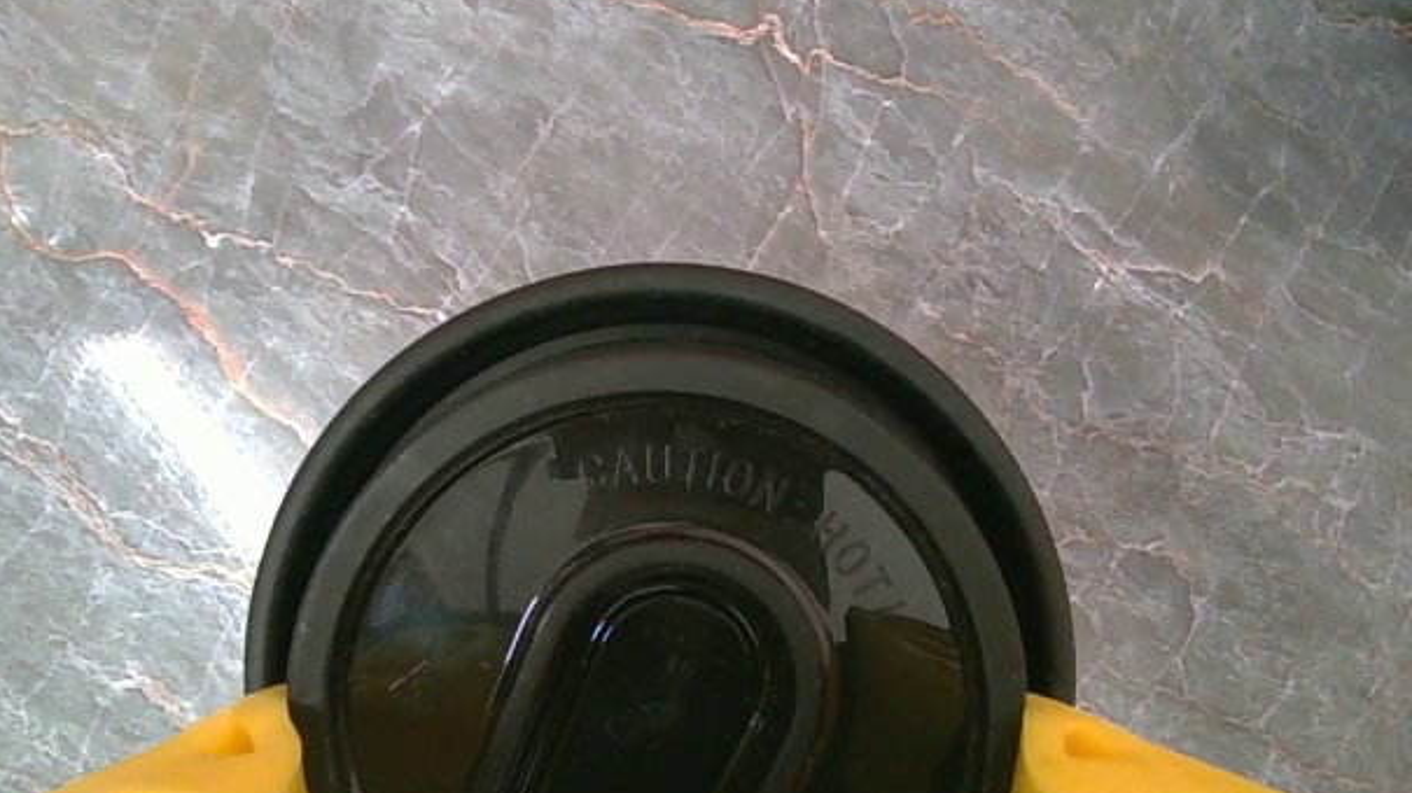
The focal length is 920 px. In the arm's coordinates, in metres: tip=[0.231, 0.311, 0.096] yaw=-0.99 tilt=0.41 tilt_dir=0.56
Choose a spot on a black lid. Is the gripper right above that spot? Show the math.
Black lid: at (661, 586)
Spot straight below the gripper: (678, 752)
Gap right in the image ≈ -0.001 m
Gap up in the image ≈ 0.020 m
Image right, in the arm's axes = (cos(yaw), sin(yaw)) = (cos(-0.99), sin(-0.99)) = (0.549, -0.836)
Image up, in the arm's axes = (-sin(yaw), cos(yaw)) = (0.836, 0.549)
Move = gap right * image right + gap up * image up = -0.001 * (0.549, -0.836) + 0.020 * (0.836, 0.549) = (0.016, 0.012) m
Goal = tip + move = (0.231, 0.311) + (0.016, 0.012) = (0.247, 0.323) m
Length of the move = sqrt(0.016^2 + 0.012^2) = 0.02000 m
Lined up (within 0.02 m)? 0.02000 >= 0.02, so no
